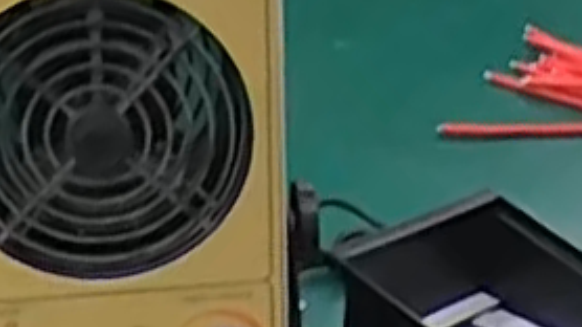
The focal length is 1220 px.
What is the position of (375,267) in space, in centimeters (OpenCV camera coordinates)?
(4.5, 5.5, 64.9)

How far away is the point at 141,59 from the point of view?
45.2cm

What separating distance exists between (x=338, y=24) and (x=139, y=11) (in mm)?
425

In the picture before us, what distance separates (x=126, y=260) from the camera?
47.7 cm

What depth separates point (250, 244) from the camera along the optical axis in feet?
1.561

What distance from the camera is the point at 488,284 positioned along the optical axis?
611 millimetres

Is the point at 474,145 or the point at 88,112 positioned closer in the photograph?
the point at 88,112

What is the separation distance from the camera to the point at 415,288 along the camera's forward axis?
639 millimetres

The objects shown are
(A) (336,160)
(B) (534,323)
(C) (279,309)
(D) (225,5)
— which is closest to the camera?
(D) (225,5)

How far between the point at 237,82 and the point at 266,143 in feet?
0.087

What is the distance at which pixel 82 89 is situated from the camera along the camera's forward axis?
1.480 feet

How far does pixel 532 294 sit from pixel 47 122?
0.263 metres

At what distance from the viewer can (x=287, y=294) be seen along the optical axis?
19.38 inches

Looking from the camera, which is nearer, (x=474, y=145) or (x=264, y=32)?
(x=264, y=32)

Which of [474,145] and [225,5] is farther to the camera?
[474,145]

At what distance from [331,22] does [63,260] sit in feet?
1.392

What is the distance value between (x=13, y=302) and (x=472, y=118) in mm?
420

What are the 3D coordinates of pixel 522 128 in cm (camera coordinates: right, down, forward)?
(15.5, -2.3, 81.1)

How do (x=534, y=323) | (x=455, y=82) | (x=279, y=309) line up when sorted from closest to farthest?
(x=279, y=309) → (x=534, y=323) → (x=455, y=82)

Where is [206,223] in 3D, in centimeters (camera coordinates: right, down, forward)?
(-3.3, 2.3, 47.4)

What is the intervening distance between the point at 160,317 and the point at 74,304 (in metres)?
0.033

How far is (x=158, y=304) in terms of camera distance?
0.478 m

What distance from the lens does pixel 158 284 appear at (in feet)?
1.565
